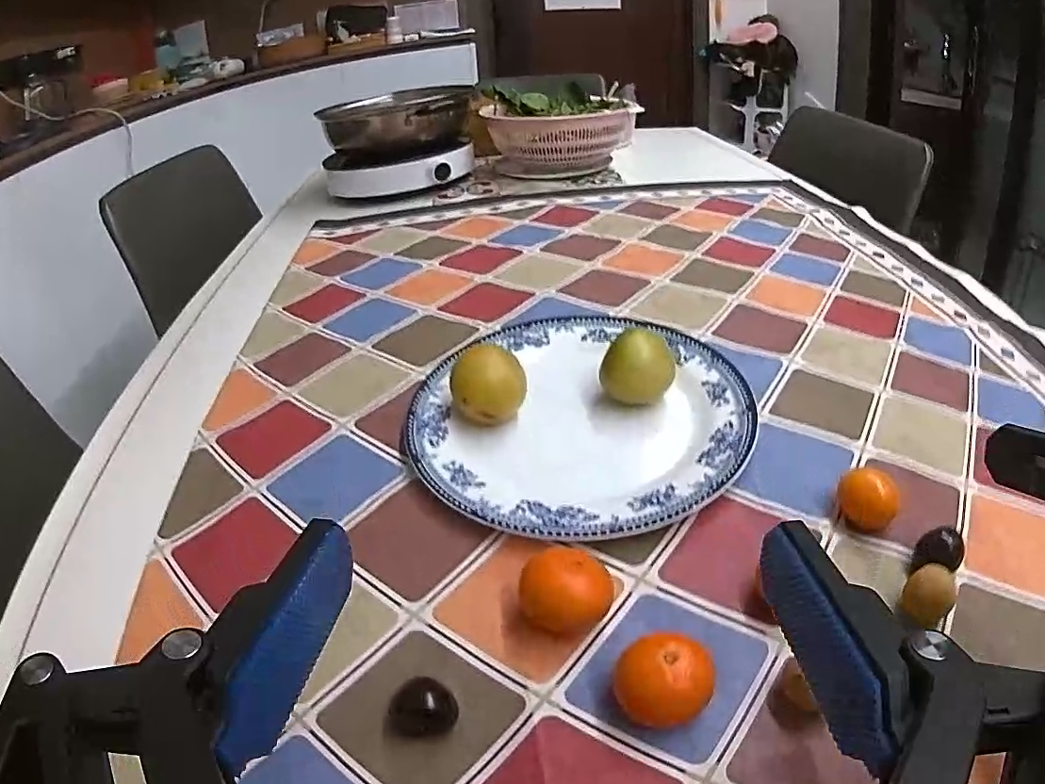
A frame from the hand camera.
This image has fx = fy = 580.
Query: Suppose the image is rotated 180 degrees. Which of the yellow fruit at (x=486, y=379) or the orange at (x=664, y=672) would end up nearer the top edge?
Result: the orange
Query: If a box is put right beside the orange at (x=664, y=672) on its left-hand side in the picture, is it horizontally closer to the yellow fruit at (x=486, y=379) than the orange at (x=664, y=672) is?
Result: yes
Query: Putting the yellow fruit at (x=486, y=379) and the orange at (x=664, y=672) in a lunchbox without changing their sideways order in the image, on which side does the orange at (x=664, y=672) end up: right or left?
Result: right
